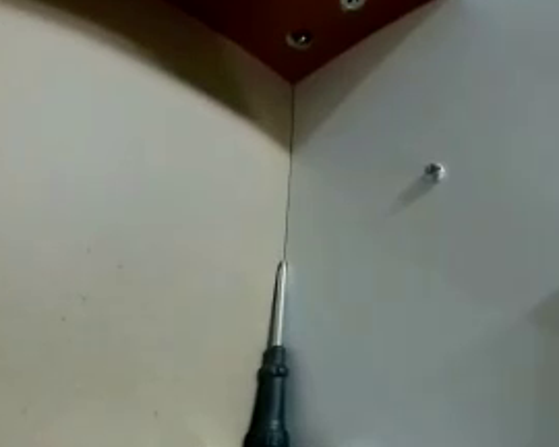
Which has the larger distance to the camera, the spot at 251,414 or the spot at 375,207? the spot at 375,207
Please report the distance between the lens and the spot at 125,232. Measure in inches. 3.6 inches
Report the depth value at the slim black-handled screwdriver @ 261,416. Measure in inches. 3.9 inches
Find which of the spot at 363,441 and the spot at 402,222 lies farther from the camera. the spot at 402,222
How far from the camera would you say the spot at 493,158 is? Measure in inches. 4.1 inches
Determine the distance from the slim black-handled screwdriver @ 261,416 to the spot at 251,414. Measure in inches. 0.2 inches
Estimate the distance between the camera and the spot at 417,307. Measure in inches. 4.1 inches
